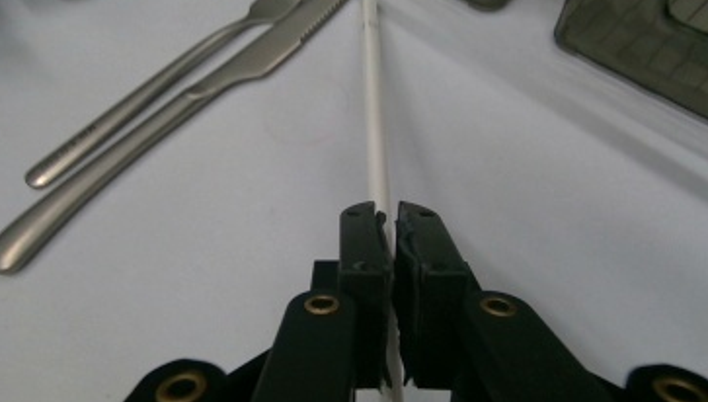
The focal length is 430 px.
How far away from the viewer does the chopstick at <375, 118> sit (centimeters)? 17.8 centimetres
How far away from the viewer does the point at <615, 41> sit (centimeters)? 16.9 centimetres
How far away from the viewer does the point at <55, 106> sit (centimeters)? 20.8 centimetres
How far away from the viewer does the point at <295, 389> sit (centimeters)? 5.2 centimetres
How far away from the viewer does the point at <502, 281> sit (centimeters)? 14.3 centimetres
